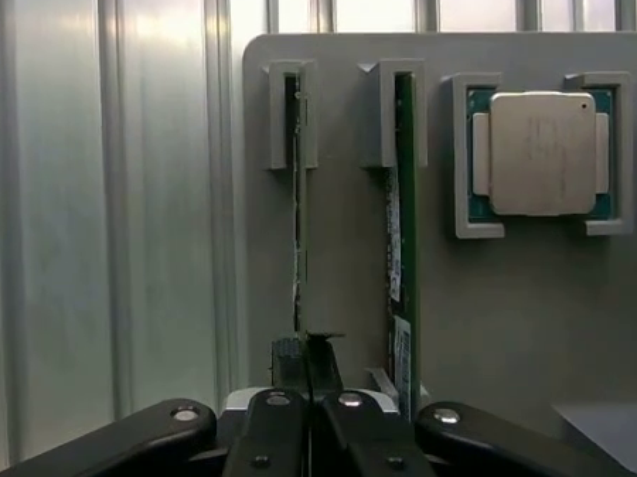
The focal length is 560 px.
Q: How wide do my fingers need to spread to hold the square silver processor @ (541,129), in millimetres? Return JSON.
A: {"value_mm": 37}
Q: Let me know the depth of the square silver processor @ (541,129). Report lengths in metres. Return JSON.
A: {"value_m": 0.192}
